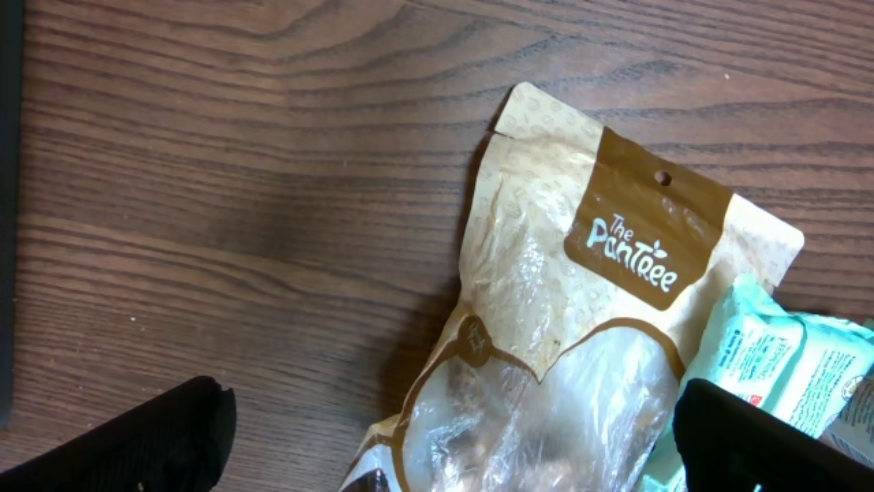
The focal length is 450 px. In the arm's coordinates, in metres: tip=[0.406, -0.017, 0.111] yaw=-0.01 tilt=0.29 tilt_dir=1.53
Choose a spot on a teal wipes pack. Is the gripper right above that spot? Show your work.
Teal wipes pack: at (790, 360)
Where the gripper would land: (434, 277)
Error right in the picture: about 0.147 m
Error up in the picture: about -0.025 m
Picture right, in the arm's axes = (cos(yaw), sin(yaw)) = (cos(-0.01), sin(-0.01)) = (1.000, -0.010)
Picture up, in the arm's axes = (-sin(yaw), cos(yaw)) = (0.010, 1.000)
Move = error right * picture right + error up * picture up = 0.147 * (1.000, -0.010) + (-0.025) * (0.010, 1.000) = (0.147, -0.026) m
Target = tip + move = (0.406, -0.017) + (0.147, -0.026) = (0.553, -0.043) m
Length of the move = sqrt(0.147^2 + (-0.026)^2) = 0.149 m
Lined up (within 0.02 m)? 0.149 >= 0.02, so no
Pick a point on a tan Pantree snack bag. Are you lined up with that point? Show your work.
Tan Pantree snack bag: at (611, 241)
Where the gripper would land: (434, 277)
Error right in the picture: about 0.072 m
Error up in the picture: about 0.023 m
Picture right, in the arm's axes = (cos(yaw), sin(yaw)) = (cos(-0.01), sin(-0.01)) = (1.000, -0.010)
Picture up, in the arm's axes = (-sin(yaw), cos(yaw)) = (0.010, 1.000)
Move = error right * picture right + error up * picture up = 0.072 * (1.000, -0.010) + 0.023 * (0.010, 1.000) = (0.072, 0.022) m
Target = tip + move = (0.406, -0.017) + (0.072, 0.022) = (0.478, 0.005) m
Length of the move = sqrt(0.072^2 + 0.022^2) = 0.075 m
Lined up (within 0.02 m)? 0.075 >= 0.02, so no
